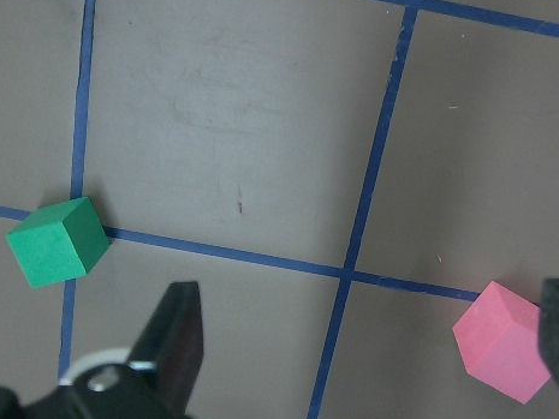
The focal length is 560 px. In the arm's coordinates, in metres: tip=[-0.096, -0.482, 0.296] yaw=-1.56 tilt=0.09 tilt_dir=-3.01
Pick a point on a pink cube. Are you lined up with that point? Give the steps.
Pink cube: pixel (495, 334)
Where the gripper would land: (347, 95)
Gap right in the picture ≈ 0.116 m
Gap up in the picture ≈ -0.186 m
Picture right, in the arm's axes = (cos(yaw), sin(yaw)) = (cos(-1.56), sin(-1.56)) = (0.011, -1.000)
Picture up, in the arm's axes = (-sin(yaw), cos(yaw)) = (1.000, 0.011)
Move = gap right × picture right + gap up × picture up = 0.116 × (0.011, -1.000) + (-0.186) × (1.000, 0.011) = (-0.185, -0.118) m
Goal = tip + move = (-0.096, -0.482) + (-0.185, -0.118) = (-0.281, -0.600) m
Distance to move = √((-0.185)² + (-0.118)²) = 0.219 m
Lined up (within 0.02 m)? 0.219 ≥ 0.02, so no
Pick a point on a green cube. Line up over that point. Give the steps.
Green cube: pixel (60, 241)
Where the gripper would land: (347, 95)
Gap right in the picture ≈ -0.223 m
Gap up in the picture ≈ -0.100 m
Picture right, in the arm's axes = (cos(yaw), sin(yaw)) = (cos(-1.56), sin(-1.56)) = (0.011, -1.000)
Picture up, in the arm's axes = (-sin(yaw), cos(yaw)) = (1.000, 0.011)
Move = gap right × picture right + gap up × picture up = -0.223 × (0.011, -1.000) + (-0.100) × (1.000, 0.011) = (-0.102, 0.222) m
Goal = tip + move = (-0.096, -0.482) + (-0.102, 0.222) = (-0.198, -0.260) m
Distance to move = √((-0.102)² + 0.222²) = 0.244 m
Lined up to begin with (within 0.02 m)? 0.244 ≥ 0.02, so no
